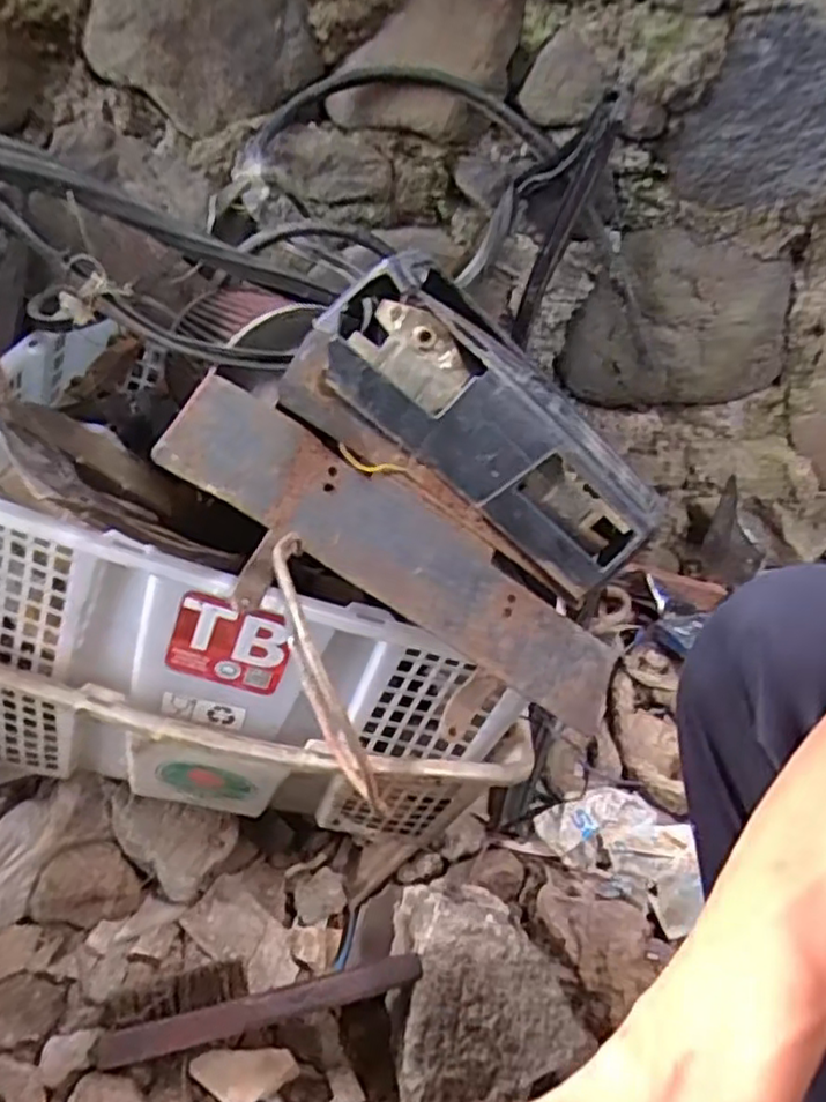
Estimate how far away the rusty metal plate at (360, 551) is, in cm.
53.2
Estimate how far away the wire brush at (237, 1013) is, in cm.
58.7
